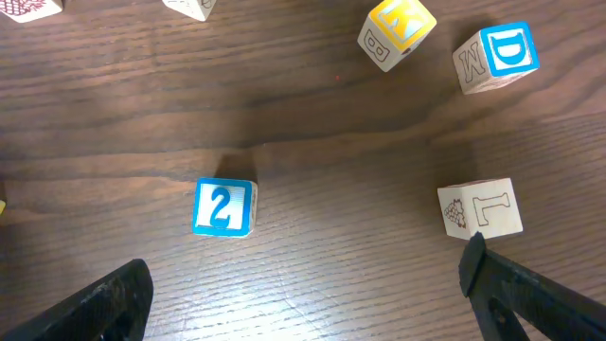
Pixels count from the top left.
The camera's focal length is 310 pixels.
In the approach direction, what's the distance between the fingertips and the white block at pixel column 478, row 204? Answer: around 7.5cm
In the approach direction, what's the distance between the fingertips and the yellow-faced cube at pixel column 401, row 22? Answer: around 12.6cm
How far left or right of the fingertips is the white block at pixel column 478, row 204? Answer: right: 9.8cm
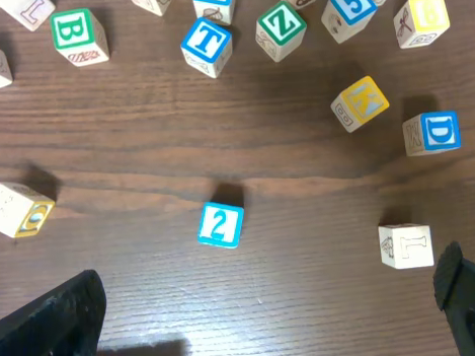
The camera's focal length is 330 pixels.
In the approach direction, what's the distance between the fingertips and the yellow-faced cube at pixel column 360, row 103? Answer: around 18.8cm
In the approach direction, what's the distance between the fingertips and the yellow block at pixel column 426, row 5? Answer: around 23.5cm
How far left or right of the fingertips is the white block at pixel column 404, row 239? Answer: right: 10.7cm
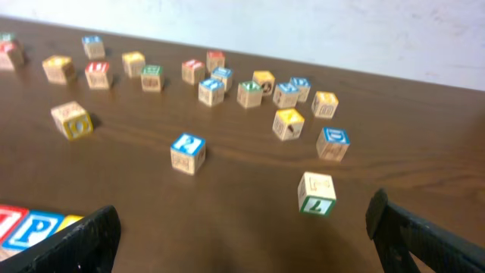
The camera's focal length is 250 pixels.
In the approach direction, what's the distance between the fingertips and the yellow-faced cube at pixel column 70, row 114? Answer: around 20.3cm
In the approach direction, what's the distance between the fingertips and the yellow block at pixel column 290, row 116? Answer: around 24.9cm
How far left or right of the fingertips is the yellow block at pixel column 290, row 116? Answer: right: 6.8cm
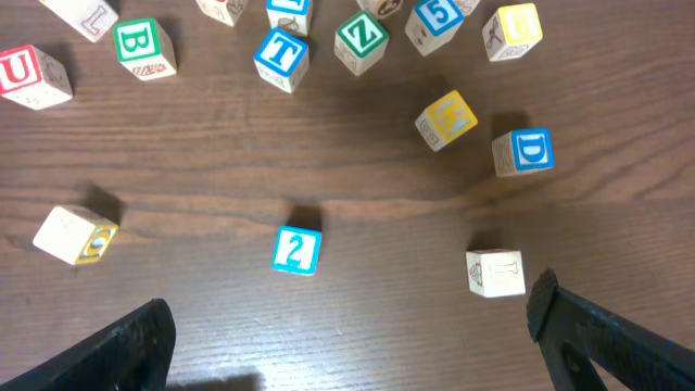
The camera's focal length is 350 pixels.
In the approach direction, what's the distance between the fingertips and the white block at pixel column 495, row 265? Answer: around 13.6cm
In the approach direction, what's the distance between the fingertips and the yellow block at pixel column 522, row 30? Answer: around 22.9cm
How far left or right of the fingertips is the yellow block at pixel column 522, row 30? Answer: right: 13.7cm
